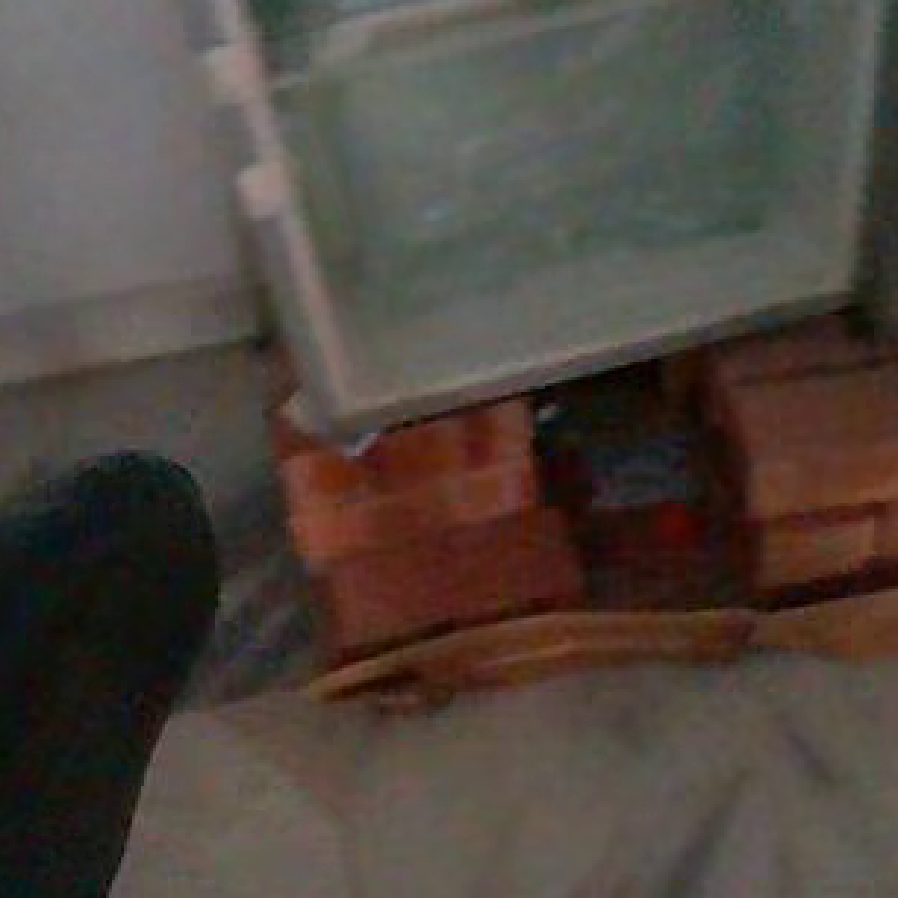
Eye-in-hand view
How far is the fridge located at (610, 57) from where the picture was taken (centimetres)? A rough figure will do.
86 cm
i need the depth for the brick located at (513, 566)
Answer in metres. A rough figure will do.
0.99 m
